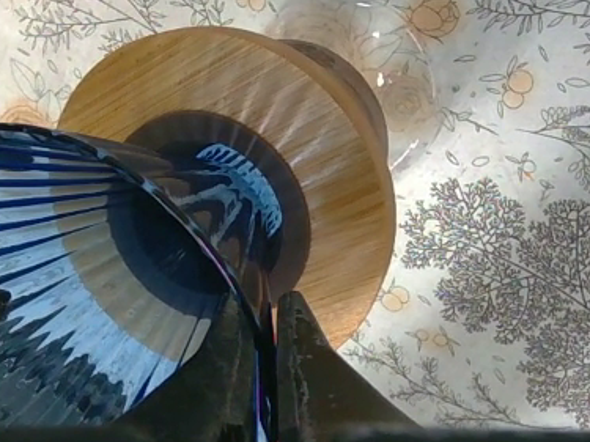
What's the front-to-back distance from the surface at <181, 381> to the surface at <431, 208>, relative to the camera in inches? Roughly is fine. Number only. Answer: 9
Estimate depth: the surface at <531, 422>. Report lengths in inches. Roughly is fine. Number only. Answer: 13
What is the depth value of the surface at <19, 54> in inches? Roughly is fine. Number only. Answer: 14
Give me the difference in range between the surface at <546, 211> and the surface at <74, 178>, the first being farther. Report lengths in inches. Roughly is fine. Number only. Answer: 5
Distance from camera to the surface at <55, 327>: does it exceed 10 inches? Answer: No
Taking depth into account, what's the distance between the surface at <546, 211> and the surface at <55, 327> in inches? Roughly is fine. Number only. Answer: 9
